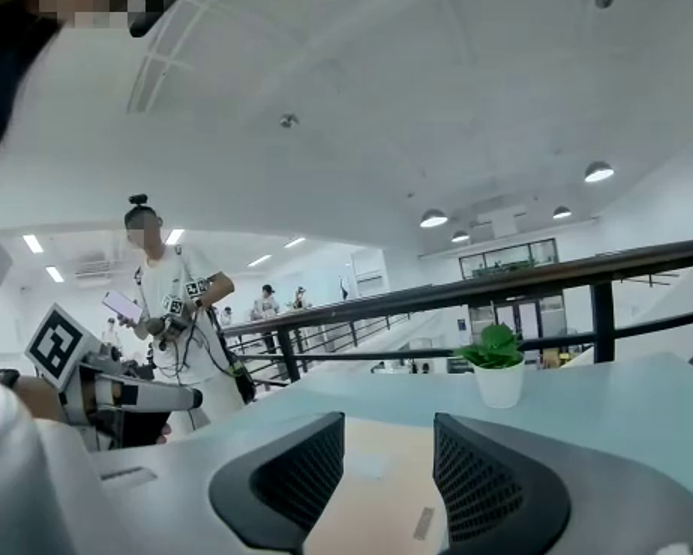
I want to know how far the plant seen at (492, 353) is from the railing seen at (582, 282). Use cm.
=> Around 40.4cm, point to point.
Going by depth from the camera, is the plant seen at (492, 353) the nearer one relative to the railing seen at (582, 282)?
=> Yes.
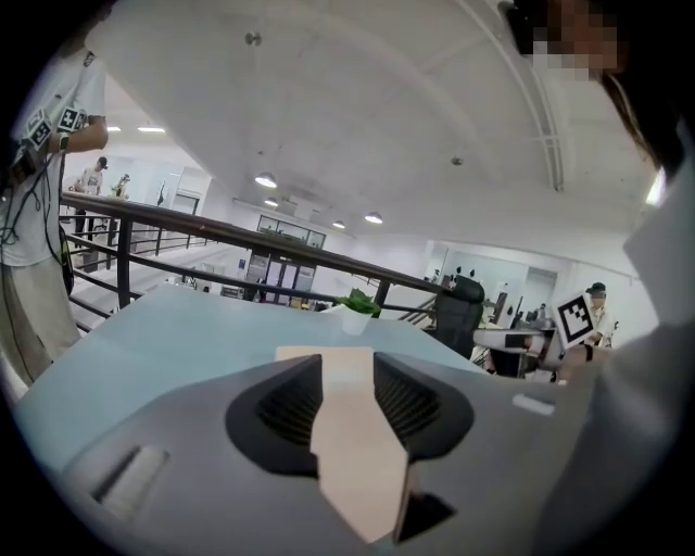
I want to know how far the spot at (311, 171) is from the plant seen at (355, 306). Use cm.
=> Around 473.1cm, point to point.
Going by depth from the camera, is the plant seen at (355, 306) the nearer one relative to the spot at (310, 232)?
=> Yes.
